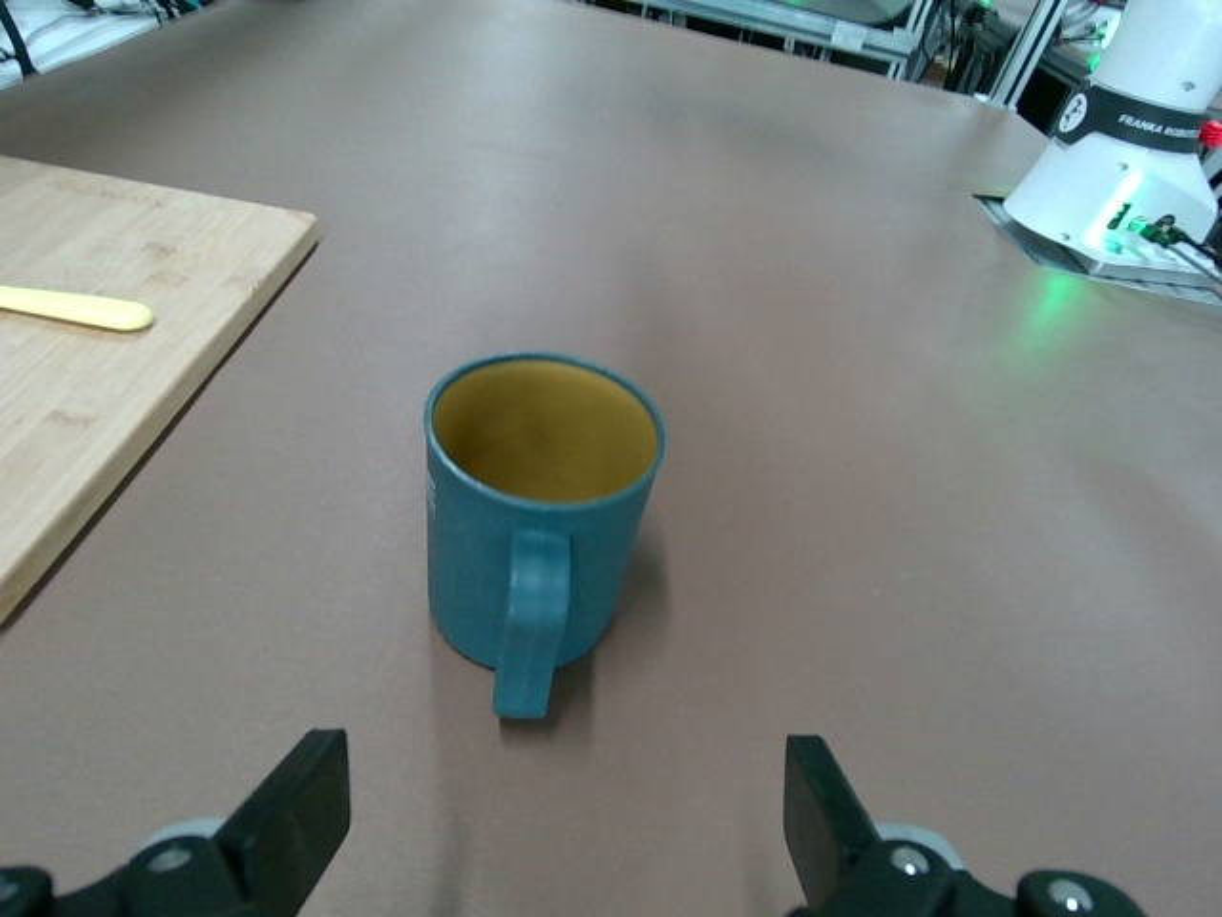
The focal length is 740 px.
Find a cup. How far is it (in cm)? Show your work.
Pixel: (545, 444)
Opposite edges: (545, 354), (545, 713)
Span in pixels = 713 − 354 = 359 px
True span ≈ 12.5 cm
Distance = focal length × true span ÷ span in pixels = 740 × 12.5 ÷ 359 = 25.8 cm
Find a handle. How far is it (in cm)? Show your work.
Pixel: (541, 564)
Opposite edges: (506, 622), (564, 629)
Span in pixels = √((564 − 506)² + (629 − 622)²) = 58 px
True span ≈ 1.7 cm
Distance = focal length × true span ÷ span in pixels = 740 × 1.7 ÷ 58 = 21.7 cm
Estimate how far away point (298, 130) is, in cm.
62.6
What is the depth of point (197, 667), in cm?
25.7
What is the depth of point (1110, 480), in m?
0.450
